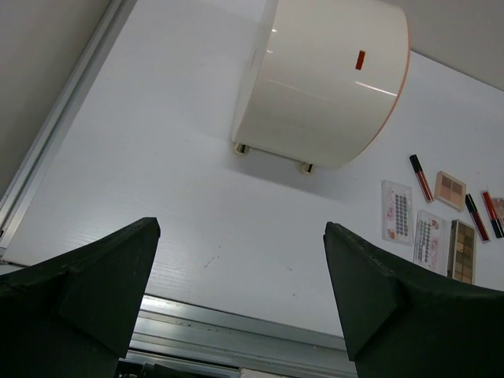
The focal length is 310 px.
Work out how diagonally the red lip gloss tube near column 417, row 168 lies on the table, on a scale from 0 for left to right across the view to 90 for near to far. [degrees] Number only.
75
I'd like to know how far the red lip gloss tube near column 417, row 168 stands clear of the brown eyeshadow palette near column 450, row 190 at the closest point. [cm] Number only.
1
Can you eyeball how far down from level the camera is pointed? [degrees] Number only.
64
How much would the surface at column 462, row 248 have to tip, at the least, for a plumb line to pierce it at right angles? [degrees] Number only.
1
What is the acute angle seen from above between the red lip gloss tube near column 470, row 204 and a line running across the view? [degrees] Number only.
75
